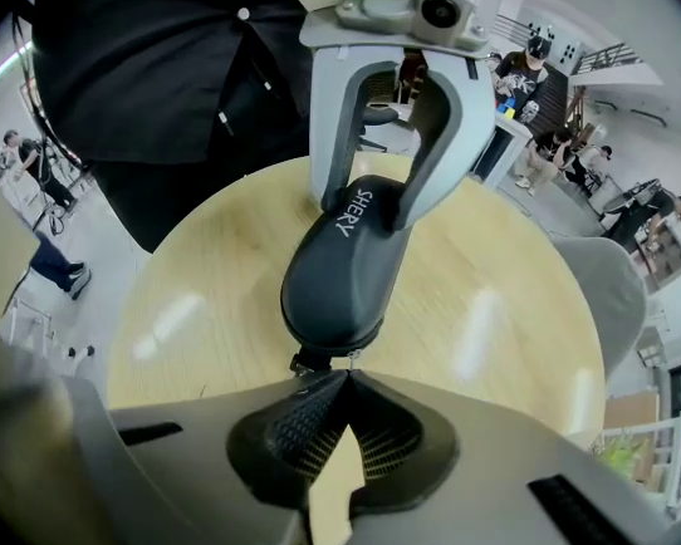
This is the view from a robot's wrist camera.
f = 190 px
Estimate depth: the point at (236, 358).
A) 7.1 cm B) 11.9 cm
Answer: B) 11.9 cm
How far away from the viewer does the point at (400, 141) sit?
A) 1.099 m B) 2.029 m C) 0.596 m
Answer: B) 2.029 m
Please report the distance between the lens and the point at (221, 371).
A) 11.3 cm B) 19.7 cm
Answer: A) 11.3 cm
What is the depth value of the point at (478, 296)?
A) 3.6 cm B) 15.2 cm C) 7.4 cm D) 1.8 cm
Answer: B) 15.2 cm
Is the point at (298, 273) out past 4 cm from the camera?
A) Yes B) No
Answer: A) Yes
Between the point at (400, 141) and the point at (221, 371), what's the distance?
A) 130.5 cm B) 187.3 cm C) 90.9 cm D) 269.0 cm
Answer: D) 269.0 cm
